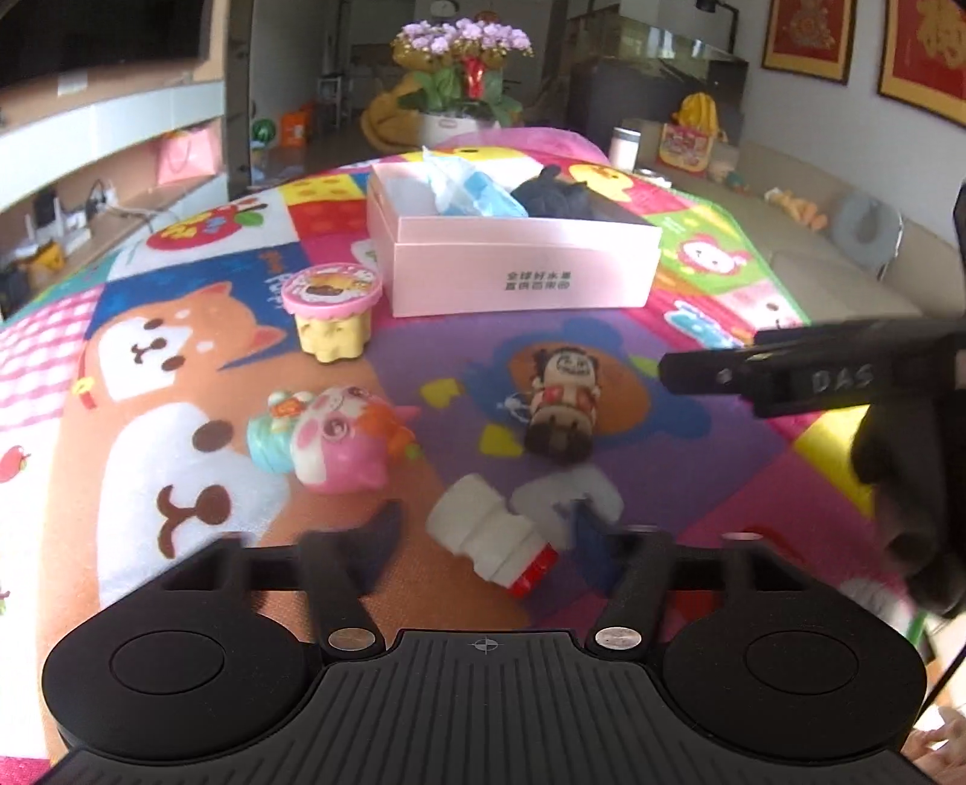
Vertical direction in the photo, the pink pig figurine to the pink box at column 438, row 262: up.
toward the pink box at column 438, row 262, the camera-relative depth direction for the pink pig figurine: farther
